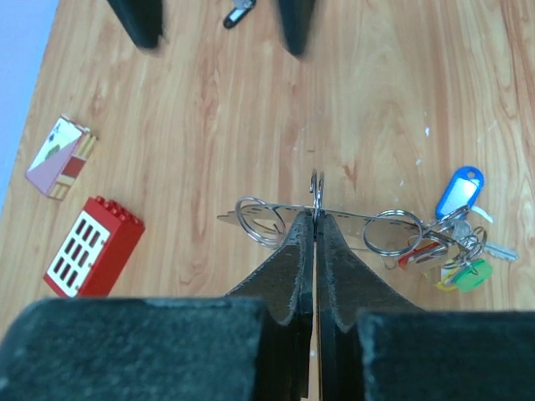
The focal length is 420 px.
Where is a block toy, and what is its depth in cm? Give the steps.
Position in the image: (85, 267)
Edge pixels: (67, 236), (122, 269)
Span in pixels = √((122 - 67)² + (269 - 236)²) = 64 px
Actual span ≈ 6.7 cm
Depth = focal length · actual span / span in pixels = 420 · 6.7 / 64 = 44.0 cm
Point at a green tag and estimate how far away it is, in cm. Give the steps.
Position in the image: (471, 277)
Edge pixels: (458, 287), (489, 264)
Span in pixels = √((489 - 458)² + (287 - 264)²) = 39 px
Actual span ≈ 2.6 cm
Depth = focal length · actual span / span in pixels = 420 · 2.6 / 39 = 28.0 cm
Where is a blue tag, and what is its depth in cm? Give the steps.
Position in the image: (465, 185)
Edge pixels: (450, 212), (476, 167)
Span in pixels = √((476 - 450)² + (212 - 167)²) = 52 px
Actual span ≈ 3.8 cm
Depth = focal length · actual span / span in pixels = 420 · 3.8 / 52 = 30.7 cm
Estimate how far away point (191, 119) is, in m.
0.453
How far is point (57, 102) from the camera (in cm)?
57.8
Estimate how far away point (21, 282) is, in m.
0.490
